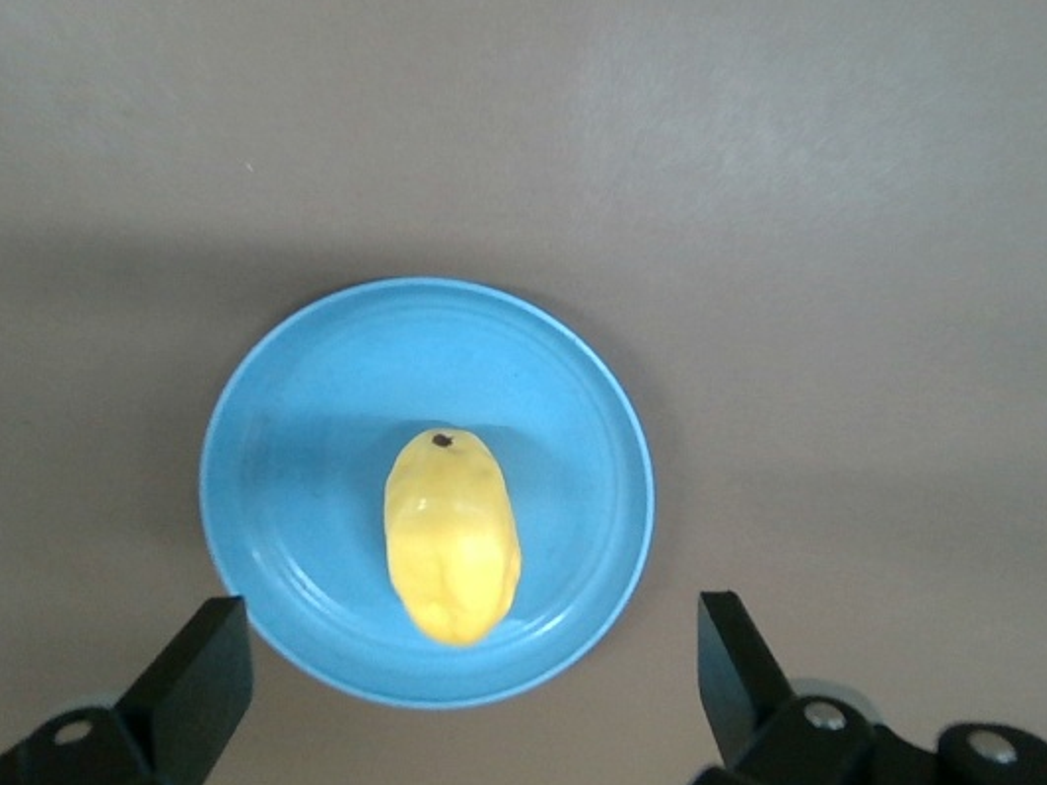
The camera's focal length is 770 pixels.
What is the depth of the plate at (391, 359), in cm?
33.3
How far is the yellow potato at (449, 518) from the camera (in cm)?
30.4
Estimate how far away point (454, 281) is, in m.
0.315
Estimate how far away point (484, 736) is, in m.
0.369
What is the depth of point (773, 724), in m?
0.107
